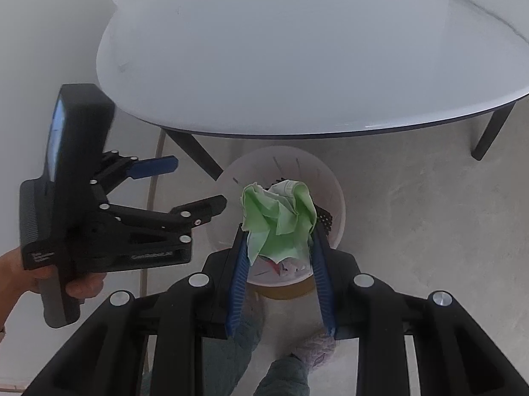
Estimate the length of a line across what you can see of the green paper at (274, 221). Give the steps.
Physical size ≈ 3.5 cm
Edge pixels: (242, 222), (316, 221)
Size in pixels = √((316 − 242)² + (222 − 221)²) = 74 px
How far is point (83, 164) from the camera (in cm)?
11.5
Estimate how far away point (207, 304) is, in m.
0.066
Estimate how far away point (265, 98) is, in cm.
27.7
